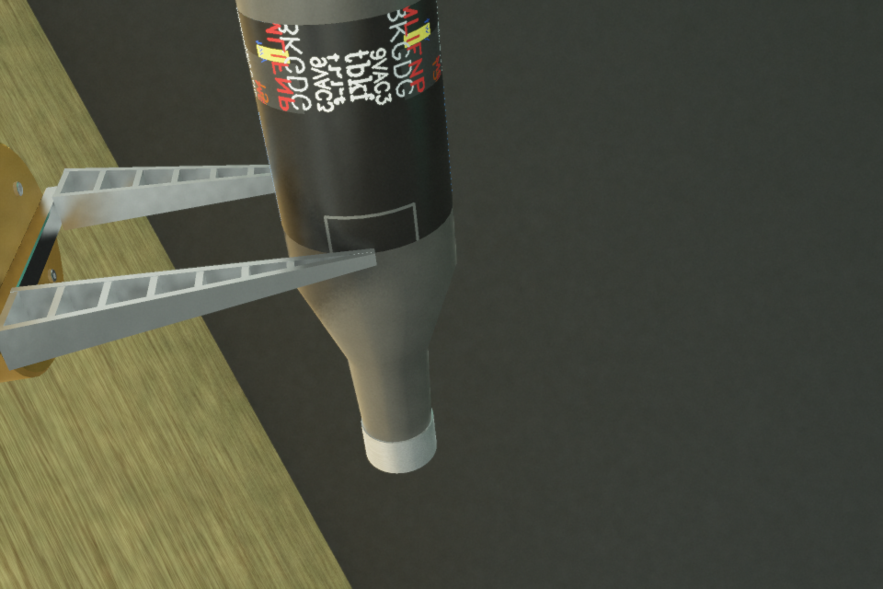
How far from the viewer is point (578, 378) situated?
1.373 m

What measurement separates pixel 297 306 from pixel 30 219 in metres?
1.103

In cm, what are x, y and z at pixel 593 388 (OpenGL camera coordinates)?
(23.3, -14.4, -136.9)

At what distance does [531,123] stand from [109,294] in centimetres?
124.9

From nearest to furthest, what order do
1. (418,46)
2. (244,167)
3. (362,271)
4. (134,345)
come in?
(418,46) → (362,271) → (244,167) → (134,345)

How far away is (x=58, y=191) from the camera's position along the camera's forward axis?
1.080 ft

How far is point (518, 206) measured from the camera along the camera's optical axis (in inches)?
56.53

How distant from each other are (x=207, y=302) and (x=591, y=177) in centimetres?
122.3

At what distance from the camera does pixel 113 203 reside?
0.331 m

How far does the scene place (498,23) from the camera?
1505 millimetres

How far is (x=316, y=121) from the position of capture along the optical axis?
0.864 ft

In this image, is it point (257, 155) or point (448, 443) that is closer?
point (448, 443)

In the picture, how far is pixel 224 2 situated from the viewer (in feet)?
5.042

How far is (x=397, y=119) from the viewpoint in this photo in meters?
0.267

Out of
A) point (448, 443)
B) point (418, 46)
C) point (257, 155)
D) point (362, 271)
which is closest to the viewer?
point (418, 46)

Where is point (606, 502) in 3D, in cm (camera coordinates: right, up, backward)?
(24.6, -30.9, -133.2)

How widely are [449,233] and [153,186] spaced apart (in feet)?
0.370

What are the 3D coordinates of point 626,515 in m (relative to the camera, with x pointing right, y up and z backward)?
(0.275, -0.328, -1.327)

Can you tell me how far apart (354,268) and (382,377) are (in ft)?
0.214

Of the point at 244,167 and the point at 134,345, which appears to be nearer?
the point at 244,167

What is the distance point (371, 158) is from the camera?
0.887ft

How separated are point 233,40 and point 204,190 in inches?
50.37
